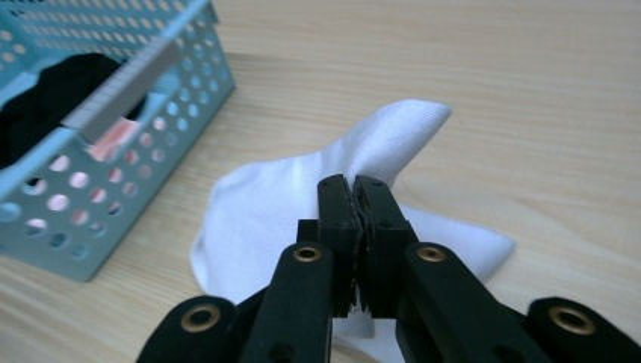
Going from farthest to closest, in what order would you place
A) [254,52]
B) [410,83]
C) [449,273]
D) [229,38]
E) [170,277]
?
[229,38] > [254,52] > [410,83] > [170,277] > [449,273]

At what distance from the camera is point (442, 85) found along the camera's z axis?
25.6 centimetres

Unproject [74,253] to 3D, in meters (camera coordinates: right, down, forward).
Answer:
(-0.141, 0.042, 0.188)

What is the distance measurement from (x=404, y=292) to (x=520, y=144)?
18.6 cm

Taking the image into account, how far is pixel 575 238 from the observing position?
0.172 meters

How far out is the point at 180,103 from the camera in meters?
0.232

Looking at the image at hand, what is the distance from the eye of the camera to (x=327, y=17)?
34.2 cm

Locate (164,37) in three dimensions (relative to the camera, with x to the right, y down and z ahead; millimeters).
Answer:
(-94, -87, 197)

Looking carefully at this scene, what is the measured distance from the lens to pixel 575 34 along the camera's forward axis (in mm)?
269

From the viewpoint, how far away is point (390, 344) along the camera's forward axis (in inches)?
5.85

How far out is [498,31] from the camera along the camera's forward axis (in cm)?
28.7

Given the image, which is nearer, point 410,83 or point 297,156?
point 297,156

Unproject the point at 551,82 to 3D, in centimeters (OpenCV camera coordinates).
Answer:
(17.1, -7.3, 24.1)

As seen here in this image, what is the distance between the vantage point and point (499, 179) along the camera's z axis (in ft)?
0.656

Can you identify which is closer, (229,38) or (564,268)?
(564,268)

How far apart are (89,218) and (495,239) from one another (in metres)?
0.225

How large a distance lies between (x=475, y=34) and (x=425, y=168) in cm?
15.9

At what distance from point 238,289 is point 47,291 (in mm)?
125

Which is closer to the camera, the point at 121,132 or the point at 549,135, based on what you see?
the point at 549,135

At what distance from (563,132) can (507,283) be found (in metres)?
0.116

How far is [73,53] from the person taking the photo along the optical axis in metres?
0.350

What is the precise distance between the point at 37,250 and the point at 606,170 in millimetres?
317

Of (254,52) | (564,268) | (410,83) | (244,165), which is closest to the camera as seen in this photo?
(564,268)
